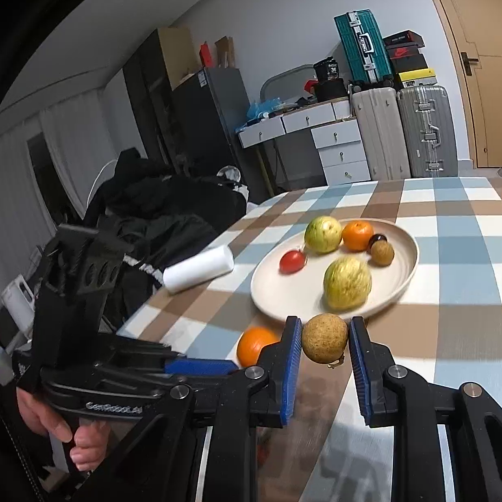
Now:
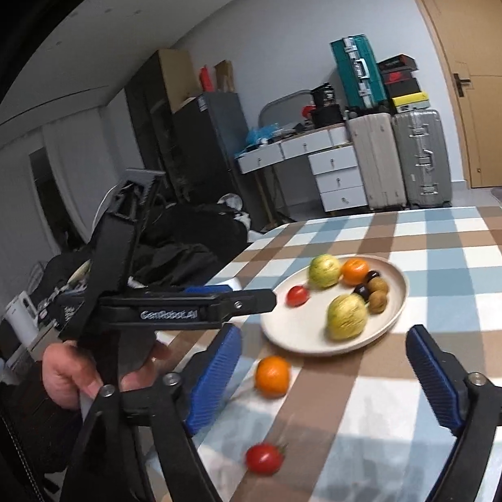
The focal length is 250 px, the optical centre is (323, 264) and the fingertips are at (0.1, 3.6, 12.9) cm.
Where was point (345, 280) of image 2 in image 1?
[347, 244]
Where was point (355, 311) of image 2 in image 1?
[358, 276]
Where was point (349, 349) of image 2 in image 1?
[350, 319]
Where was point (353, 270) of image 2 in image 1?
[356, 233]
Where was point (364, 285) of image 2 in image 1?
[368, 250]
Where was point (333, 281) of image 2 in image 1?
[332, 245]
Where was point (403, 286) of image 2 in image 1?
[412, 252]
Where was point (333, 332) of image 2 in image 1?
[332, 300]
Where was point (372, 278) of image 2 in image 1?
[378, 241]
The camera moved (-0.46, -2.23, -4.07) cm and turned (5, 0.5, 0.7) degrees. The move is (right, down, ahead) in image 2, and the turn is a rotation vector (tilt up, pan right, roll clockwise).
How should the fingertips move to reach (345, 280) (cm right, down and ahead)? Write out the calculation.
In image 1: (347, 244)
Lens distortion: small
Corrected for the turn = (347, 244) rotated by (-5, -0.5, -0.7) degrees = (345, 266)
Disparity in y = 266 − 280 = -14 px
Pixels from centre = 266 − 264 = 2 px
Depth = (focal length × move down − pixels from centre × move ahead) ÷ disparity = (250 × (-2.23) − 2 × (-4.07)) ÷ (-14) = (-557.5 − (-8.14)) ÷ (-14) = -549.36 ÷ (-14) = 39.2 cm
Right of the camera = (x − centre x) × depth ÷ focal length = (345 − 323) × 39.2 ÷ 250 = 3.4 cm
Down from the camera = (y − centre y) × depth ÷ focal length = (280 − 264) × 39.2 ÷ 250 = 2.5 cm
Offset = (right, down, depth) − fingertips = (3.4, 2.5, 39.2) − (0.1, 3.6, 12.9) = (3.3, -1.1, 26.3) cm
Between the fingers? no
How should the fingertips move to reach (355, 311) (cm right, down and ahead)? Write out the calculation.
In image 1: (358, 276)
Lens distortion: too large to triangulate
Depth by eye ≈ 27.7 cm
Right of the camera ≈ 3.6 cm
Down from the camera ≈ 5.4 cm
Offset = (right, down, depth) − fingertips = (3.6, 5.4, 27.7) − (0.1, 3.6, 12.9) = (3.5, 1.8, 14.8) cm
Between the fingers? no
